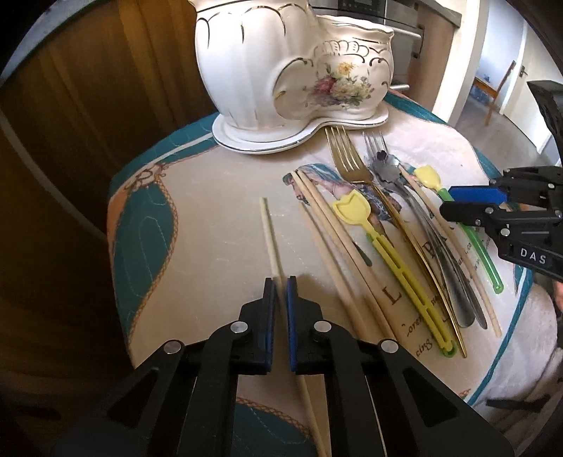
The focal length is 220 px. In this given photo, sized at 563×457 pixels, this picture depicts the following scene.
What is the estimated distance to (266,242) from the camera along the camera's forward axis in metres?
0.144

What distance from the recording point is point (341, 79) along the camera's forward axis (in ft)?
0.438

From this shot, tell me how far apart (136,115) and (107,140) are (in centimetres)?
6.8

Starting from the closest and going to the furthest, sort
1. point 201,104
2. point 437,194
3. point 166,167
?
point 437,194
point 166,167
point 201,104

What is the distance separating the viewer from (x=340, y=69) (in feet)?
0.412

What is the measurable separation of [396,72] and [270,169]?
2.351 feet

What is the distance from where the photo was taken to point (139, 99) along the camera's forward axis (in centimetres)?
25.0

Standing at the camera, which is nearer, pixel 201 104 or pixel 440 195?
pixel 440 195

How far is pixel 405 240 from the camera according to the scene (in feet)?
0.452

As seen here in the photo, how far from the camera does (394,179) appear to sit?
0.547 feet

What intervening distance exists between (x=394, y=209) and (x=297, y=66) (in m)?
0.123

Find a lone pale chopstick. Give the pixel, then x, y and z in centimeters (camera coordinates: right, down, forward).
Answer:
(269, 232), at (-0.8, 0.0, 14.7)

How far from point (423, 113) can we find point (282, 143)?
23.5 centimetres

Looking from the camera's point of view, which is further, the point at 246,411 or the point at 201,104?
the point at 201,104

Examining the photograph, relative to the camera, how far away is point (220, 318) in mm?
119

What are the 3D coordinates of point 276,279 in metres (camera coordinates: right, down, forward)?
(-0.003, 0.029, 0.131)

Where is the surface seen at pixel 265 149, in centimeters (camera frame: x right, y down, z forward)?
(-1.3, -6.5, 16.2)

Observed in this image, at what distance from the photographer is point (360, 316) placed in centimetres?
11.5
